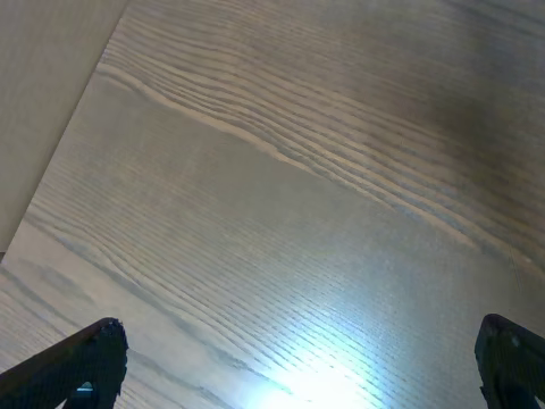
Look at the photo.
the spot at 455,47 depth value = 0.329 m
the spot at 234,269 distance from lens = 0.362 m
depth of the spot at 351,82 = 0.353 m
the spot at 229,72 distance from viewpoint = 0.392 m
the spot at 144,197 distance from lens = 0.401 m
